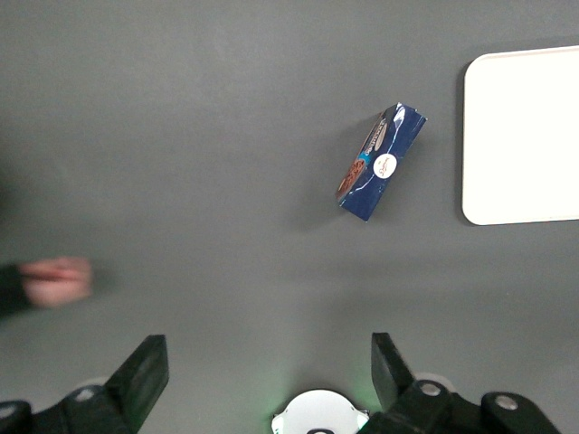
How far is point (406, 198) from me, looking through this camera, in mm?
536 millimetres

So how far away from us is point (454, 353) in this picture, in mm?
619 millimetres

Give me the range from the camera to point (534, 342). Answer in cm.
61.4 centimetres

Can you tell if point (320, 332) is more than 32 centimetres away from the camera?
yep

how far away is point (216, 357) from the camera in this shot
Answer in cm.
65.1 centimetres

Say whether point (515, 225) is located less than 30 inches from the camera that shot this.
yep

